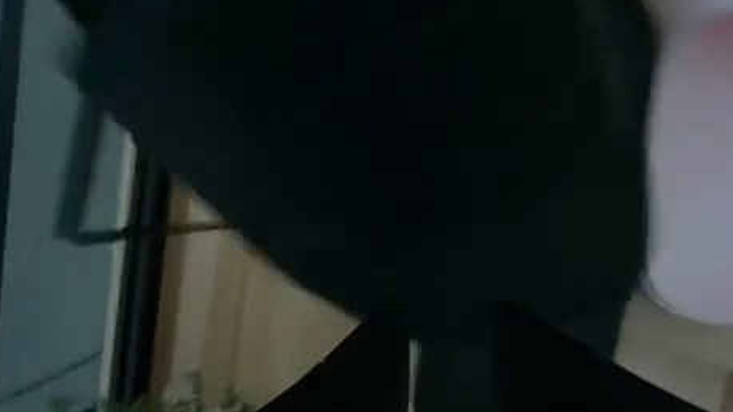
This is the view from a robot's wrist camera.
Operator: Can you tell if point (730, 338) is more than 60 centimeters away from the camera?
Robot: No
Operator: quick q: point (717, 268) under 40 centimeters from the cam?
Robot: Yes
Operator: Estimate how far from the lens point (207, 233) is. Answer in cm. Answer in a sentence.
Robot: Seen from the camera, point (207, 233) lies at a depth of 36.0 centimeters.
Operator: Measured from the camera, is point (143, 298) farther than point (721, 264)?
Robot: Yes
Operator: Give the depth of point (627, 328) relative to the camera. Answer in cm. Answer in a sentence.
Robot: Point (627, 328) sits 26.1 centimeters from the camera.
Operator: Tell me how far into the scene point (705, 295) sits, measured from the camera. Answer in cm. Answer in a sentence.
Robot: In this image, the depth of point (705, 295) is roughly 22.3 centimeters.
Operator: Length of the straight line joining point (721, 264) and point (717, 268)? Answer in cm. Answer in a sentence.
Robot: The actual distance between point (721, 264) and point (717, 268) is close to 0.2 centimeters.
